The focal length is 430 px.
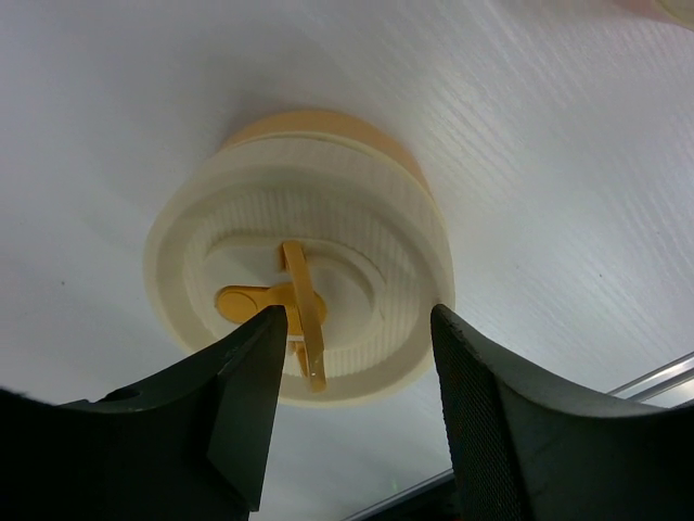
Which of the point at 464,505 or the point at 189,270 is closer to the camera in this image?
the point at 464,505

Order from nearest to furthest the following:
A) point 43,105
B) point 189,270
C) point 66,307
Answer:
1. point 189,270
2. point 43,105
3. point 66,307

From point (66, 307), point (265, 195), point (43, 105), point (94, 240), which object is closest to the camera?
point (265, 195)

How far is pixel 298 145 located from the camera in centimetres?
13.2

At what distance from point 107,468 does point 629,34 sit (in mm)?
204

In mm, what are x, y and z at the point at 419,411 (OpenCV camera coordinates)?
(46, 104, 291)

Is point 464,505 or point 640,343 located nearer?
point 464,505

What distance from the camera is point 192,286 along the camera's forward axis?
158mm

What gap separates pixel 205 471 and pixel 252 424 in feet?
0.097

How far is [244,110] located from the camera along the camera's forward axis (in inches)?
7.03

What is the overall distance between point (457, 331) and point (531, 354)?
167 millimetres

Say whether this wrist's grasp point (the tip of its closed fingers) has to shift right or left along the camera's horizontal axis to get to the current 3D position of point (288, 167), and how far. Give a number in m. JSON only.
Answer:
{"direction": "left", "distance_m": 0.020}

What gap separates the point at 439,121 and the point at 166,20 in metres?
0.114

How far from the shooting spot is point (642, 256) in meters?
0.214

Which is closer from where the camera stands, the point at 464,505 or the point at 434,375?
the point at 464,505

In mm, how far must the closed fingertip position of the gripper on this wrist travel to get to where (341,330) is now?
13

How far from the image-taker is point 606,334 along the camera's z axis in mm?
245

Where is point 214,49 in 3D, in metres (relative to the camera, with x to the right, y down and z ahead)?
(-0.054, -0.083, 0.165)

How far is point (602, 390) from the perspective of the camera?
10.76 inches

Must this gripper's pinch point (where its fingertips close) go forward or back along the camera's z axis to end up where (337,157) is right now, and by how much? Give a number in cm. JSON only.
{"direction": "back", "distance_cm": 1.8}

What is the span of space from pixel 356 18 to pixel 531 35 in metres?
0.067

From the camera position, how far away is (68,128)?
0.185 m

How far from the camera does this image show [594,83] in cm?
16.8

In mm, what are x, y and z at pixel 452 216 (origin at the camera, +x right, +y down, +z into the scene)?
(48, -21, 204)

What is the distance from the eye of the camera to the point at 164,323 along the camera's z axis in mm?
166

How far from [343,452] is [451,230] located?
20.4 cm

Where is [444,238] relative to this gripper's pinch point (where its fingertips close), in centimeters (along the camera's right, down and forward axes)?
(3.1, -2.7, 0.1)
